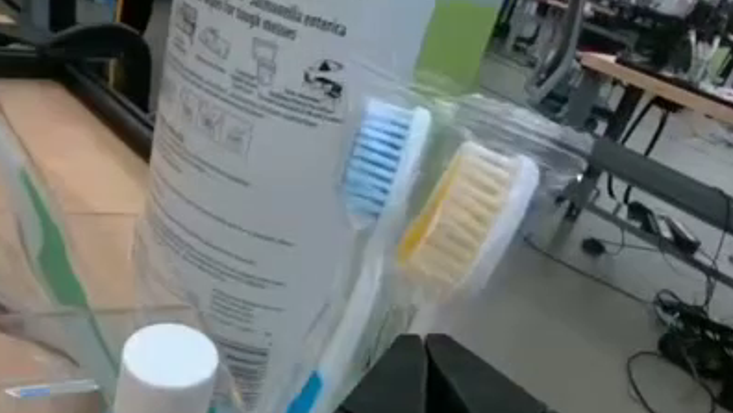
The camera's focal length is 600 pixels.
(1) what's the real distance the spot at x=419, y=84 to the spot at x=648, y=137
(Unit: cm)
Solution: 314.5 cm
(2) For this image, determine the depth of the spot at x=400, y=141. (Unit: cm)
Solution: 13.5 cm
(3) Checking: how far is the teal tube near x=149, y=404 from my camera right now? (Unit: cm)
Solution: 13.2 cm
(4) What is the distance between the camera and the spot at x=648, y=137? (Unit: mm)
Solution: 2989 mm
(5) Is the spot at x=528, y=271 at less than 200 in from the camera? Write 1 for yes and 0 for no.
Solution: 1
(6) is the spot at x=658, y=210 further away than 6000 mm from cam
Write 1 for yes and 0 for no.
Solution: 0
